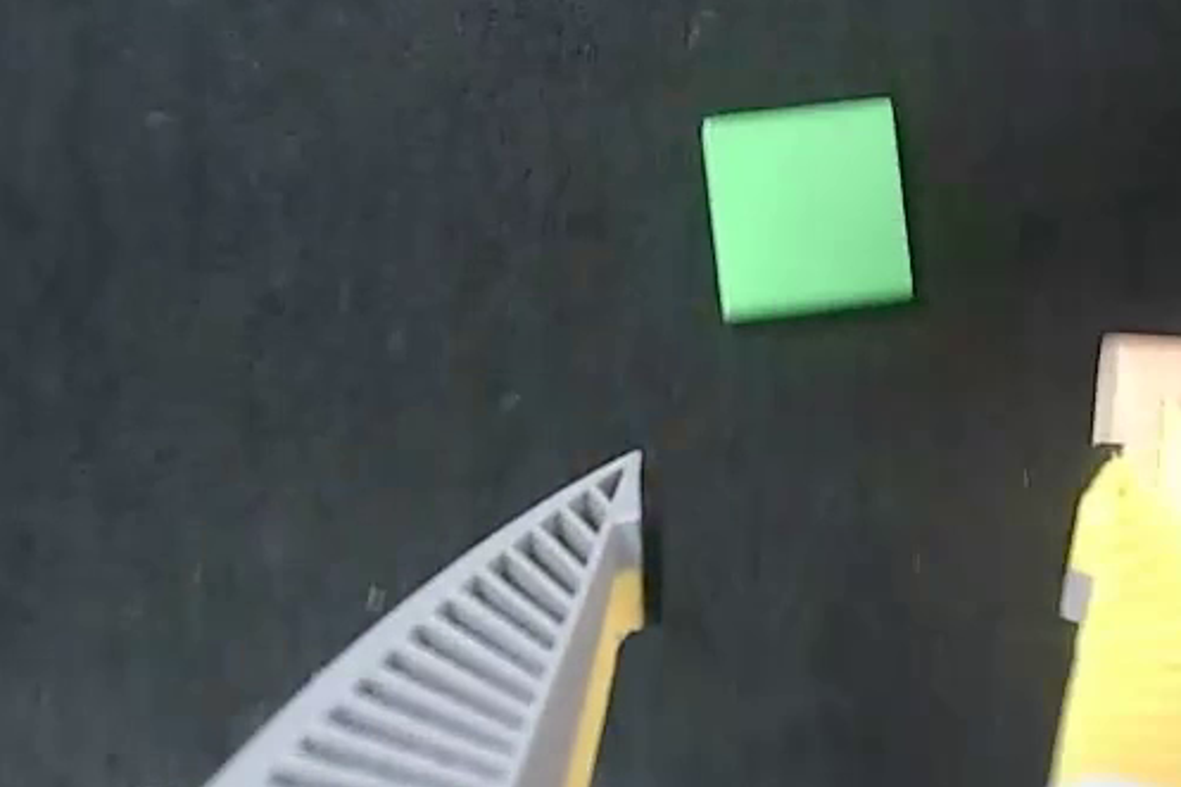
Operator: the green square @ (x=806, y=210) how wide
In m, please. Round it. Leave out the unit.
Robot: 0.04
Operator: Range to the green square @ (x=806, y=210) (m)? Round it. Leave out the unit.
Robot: 0.19
